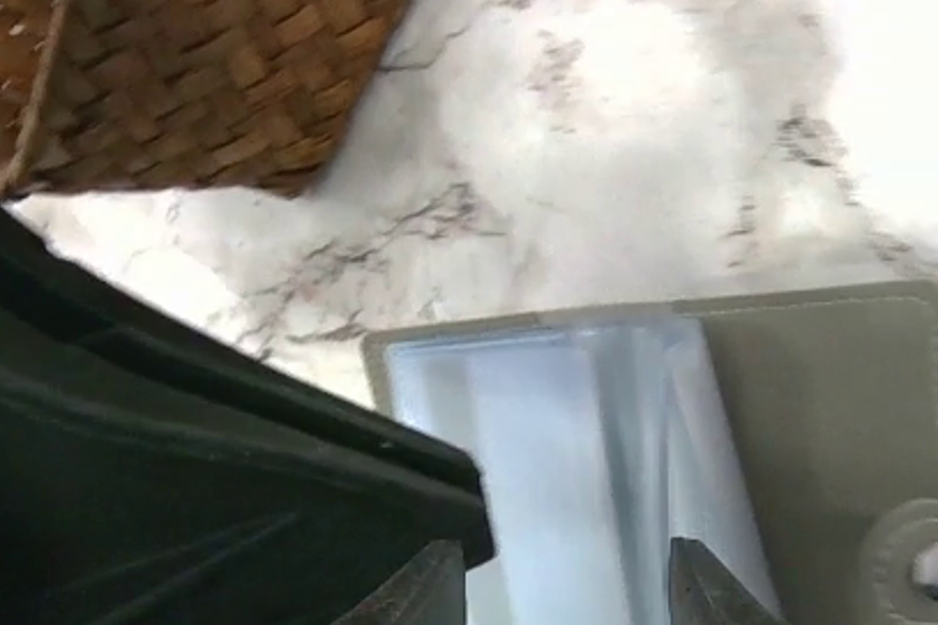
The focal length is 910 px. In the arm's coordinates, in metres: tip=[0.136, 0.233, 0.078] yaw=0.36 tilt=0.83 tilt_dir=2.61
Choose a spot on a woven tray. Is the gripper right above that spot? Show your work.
Woven tray: at (91, 35)
Going straight down, the gripper lands at: (687, 495)
Offset right in the picture ≈ -0.097 m
Offset up in the picture ≈ 0.089 m
Picture right, in the arm's axes = (cos(yaw), sin(yaw)) = (cos(0.36), sin(0.36)) = (0.936, 0.352)
Picture up, in the arm's axes = (-sin(yaw), cos(yaw)) = (-0.352, 0.936)
Move = offset right · picture right + offset up · picture up = -0.097 · (0.936, 0.352) + 0.089 · (-0.352, 0.936) = (-0.122, 0.049) m
New position = tip + move = (0.136, 0.233) + (-0.122, 0.049) = (0.014, 0.282) m
Distance to move = √((-0.122)² + 0.049²) = 0.131 m
Lined up (within 0.02 m)? 0.131 ≥ 0.02, so no
